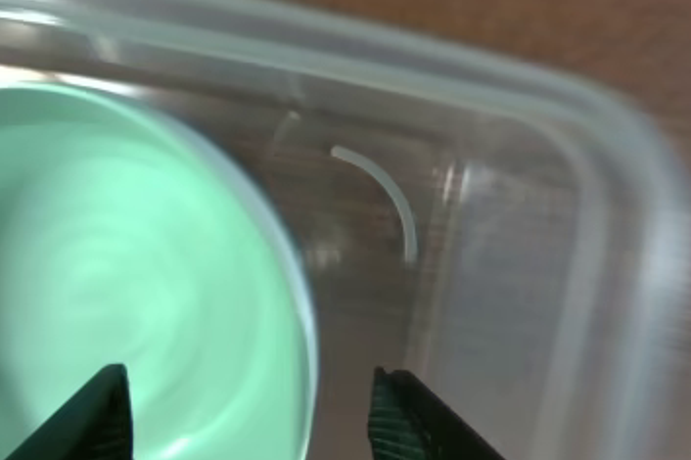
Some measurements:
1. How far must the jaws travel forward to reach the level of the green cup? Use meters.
0.089 metres
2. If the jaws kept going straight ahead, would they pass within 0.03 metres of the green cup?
No
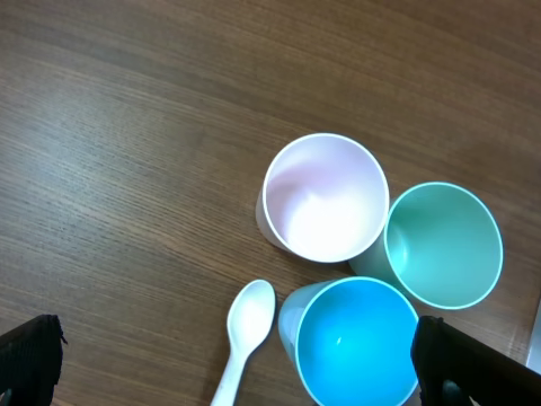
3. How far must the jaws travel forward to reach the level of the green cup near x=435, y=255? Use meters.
0.151 metres
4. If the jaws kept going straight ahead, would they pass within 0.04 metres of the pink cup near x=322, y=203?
No
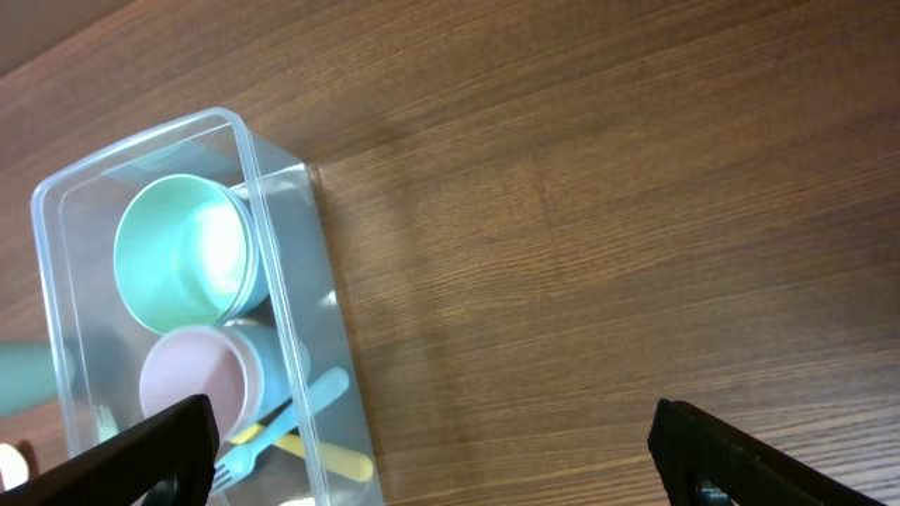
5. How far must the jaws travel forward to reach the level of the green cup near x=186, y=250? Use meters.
0.272 metres
